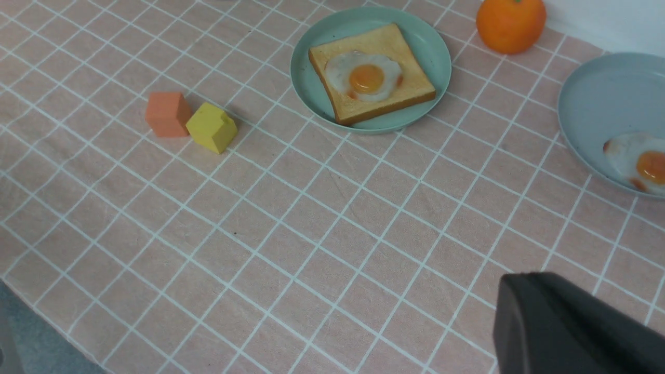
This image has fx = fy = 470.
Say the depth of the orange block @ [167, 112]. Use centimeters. 51.0
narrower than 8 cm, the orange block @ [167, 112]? Yes.
